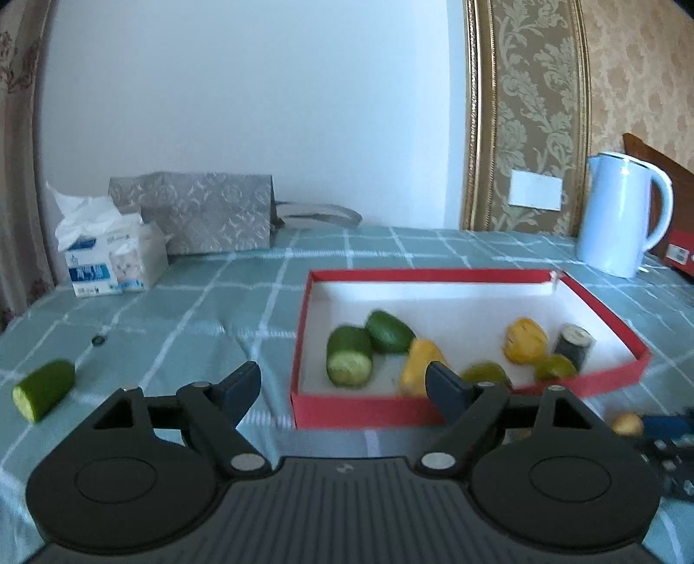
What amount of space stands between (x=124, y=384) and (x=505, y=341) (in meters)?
0.330

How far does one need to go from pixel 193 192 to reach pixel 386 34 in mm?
608

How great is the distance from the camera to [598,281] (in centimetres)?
43.3

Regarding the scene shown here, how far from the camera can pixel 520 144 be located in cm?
65.9

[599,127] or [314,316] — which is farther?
[599,127]

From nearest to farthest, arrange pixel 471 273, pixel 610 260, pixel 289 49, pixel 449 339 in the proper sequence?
pixel 449 339 → pixel 471 273 → pixel 610 260 → pixel 289 49

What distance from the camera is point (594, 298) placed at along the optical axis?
0.944ft

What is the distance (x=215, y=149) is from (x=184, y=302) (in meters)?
0.530

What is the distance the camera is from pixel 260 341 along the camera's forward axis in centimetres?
28.5

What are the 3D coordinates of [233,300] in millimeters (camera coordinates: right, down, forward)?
(-126, 13, 353)

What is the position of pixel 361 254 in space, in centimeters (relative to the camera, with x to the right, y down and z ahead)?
(2.6, -5.3, 49.5)

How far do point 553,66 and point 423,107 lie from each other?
1.320ft

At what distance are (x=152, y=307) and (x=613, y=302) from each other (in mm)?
628

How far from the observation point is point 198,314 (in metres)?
0.322

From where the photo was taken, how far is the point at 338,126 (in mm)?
713

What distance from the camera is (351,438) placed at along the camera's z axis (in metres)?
0.190

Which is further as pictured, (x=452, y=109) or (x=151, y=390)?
(x=452, y=109)

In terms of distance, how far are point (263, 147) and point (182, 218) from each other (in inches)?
14.00

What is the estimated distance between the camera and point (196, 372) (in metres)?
0.238

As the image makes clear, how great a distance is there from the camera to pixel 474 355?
26.5 centimetres

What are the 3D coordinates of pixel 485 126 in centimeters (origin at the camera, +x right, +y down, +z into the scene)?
(32.5, -37.7, 63.1)

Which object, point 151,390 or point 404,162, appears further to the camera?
point 404,162

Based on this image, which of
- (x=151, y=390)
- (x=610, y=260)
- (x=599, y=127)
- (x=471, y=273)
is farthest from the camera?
(x=599, y=127)
